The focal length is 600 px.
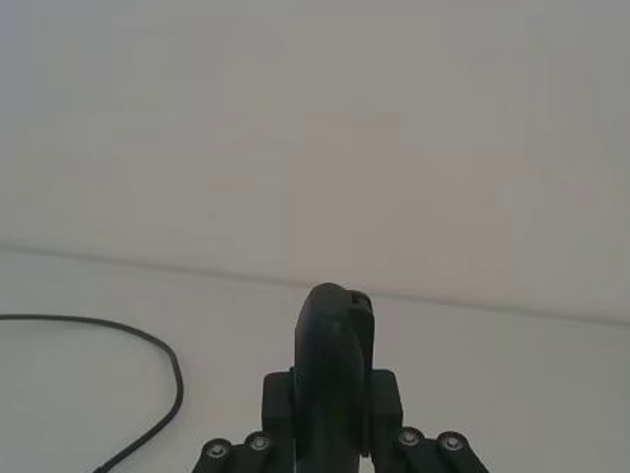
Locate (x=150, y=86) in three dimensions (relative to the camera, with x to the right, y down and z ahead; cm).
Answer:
(-14.7, -13.2, 53.7)

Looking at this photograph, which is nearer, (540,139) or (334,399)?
(334,399)

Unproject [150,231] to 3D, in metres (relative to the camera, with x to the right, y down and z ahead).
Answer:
(-0.166, -0.004, 0.598)

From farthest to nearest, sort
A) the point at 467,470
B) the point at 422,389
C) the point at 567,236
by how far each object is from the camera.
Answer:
the point at 567,236 → the point at 422,389 → the point at 467,470

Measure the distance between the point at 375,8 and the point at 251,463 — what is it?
40.7 centimetres

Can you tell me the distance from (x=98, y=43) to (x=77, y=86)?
48 millimetres

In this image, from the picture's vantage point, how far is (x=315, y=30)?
1.597 feet

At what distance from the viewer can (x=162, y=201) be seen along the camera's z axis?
581 millimetres

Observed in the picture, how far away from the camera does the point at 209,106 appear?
0.53m

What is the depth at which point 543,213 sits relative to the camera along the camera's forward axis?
503mm

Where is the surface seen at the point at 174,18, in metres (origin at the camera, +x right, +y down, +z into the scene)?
(-0.118, -0.181, 0.508)

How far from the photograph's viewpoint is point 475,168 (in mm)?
501

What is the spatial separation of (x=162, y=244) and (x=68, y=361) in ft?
0.67

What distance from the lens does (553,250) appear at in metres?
0.51

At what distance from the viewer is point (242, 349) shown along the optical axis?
433 millimetres

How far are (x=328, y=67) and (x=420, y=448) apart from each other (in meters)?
0.40

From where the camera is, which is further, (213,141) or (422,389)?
(213,141)

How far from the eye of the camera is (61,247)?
632 mm

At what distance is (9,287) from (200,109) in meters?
0.24

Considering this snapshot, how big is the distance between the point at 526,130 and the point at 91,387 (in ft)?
1.25

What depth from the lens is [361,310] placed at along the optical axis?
0.15 metres

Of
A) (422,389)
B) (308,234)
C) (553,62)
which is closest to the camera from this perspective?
(422,389)

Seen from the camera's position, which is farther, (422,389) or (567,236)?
(567,236)
